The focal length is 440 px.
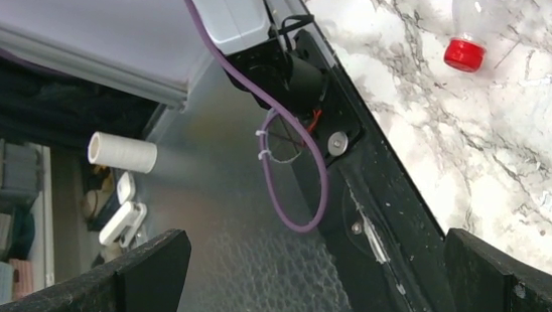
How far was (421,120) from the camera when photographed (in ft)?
1.38

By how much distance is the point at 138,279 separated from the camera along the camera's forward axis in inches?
4.50

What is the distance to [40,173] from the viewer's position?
2.33 metres

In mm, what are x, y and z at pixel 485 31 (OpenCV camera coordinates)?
(177, -106, 355)

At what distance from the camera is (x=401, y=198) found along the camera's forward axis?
420mm

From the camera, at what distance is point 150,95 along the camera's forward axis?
2.667ft

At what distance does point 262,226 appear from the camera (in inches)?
22.81

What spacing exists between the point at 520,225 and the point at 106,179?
111.85 inches

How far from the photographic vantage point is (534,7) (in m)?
0.35

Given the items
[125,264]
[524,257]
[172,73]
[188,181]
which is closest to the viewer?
[125,264]

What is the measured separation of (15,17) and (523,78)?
0.68 m

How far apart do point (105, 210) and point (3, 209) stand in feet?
1.90

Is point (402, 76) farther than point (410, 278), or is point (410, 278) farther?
point (402, 76)

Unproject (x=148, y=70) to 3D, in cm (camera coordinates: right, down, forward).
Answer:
(-21.8, -14.7, 80.6)

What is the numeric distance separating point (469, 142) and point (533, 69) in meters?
0.08

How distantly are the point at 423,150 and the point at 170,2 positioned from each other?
0.50m

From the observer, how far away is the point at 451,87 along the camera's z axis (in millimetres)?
402

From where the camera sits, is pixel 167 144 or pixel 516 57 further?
pixel 167 144

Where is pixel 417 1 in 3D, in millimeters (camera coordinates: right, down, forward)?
(151, -164, 457)

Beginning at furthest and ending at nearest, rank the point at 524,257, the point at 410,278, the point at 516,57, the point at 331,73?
the point at 331,73 > the point at 410,278 > the point at 516,57 > the point at 524,257

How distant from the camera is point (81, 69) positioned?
2.443 ft

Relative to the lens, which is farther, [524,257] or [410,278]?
[410,278]

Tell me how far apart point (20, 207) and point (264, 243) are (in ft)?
6.70
